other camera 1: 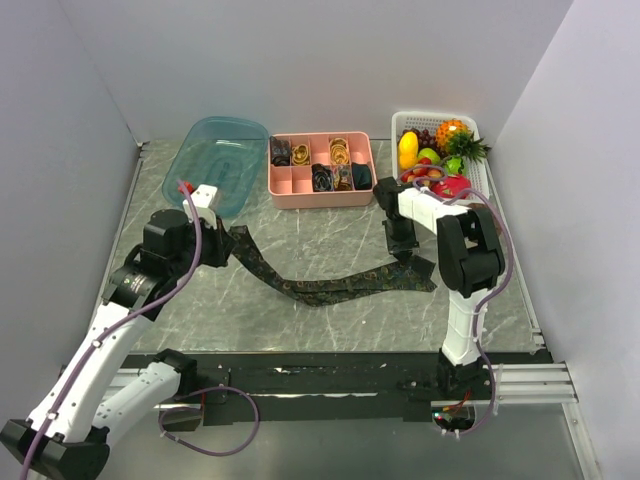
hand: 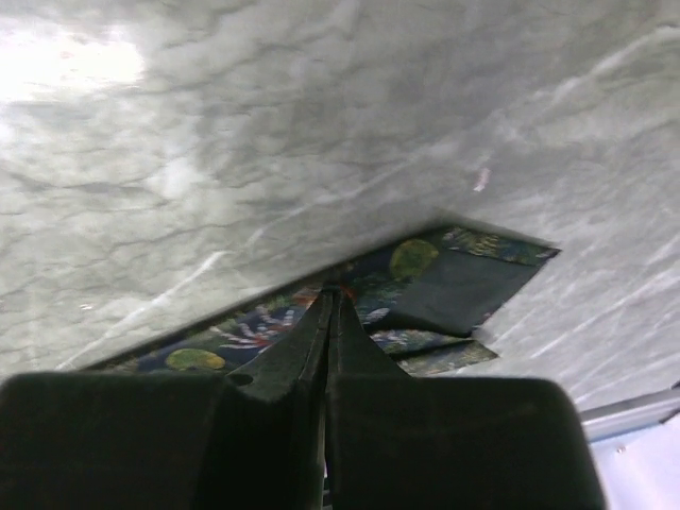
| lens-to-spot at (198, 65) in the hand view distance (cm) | 8.7 |
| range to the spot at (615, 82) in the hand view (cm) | 11.4 |
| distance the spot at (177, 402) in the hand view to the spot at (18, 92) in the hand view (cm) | 8.4 |
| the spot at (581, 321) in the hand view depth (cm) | 22.3 |
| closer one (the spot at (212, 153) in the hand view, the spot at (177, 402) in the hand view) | spot at (177, 402) in the hand view |
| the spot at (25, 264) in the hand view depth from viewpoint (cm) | 11.3 |
